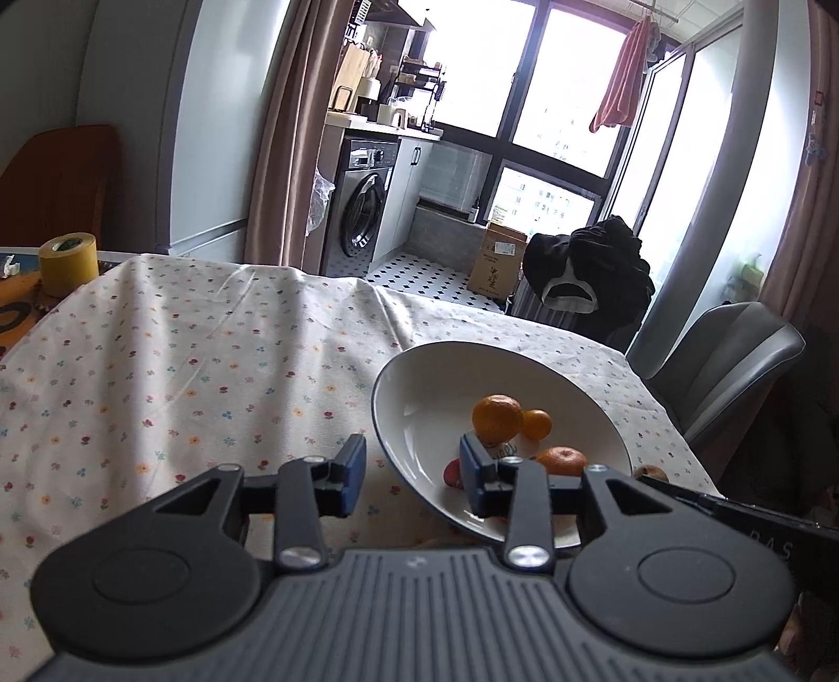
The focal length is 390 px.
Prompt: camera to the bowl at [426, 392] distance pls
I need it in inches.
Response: 12.0 in, roughly.

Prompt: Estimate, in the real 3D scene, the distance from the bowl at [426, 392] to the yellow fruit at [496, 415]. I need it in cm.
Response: Straight line: 6.0 cm.

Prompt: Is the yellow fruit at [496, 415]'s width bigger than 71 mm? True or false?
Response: False.

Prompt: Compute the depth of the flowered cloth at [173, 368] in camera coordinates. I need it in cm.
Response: About 27.1 cm from the camera.

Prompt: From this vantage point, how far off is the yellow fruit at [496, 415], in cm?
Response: Maybe 27.8 cm.

